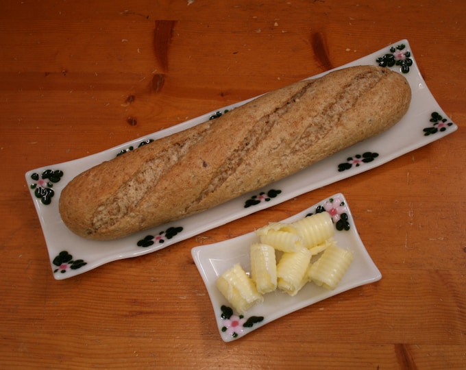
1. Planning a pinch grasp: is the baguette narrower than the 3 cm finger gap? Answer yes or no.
No
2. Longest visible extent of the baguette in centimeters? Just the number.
30
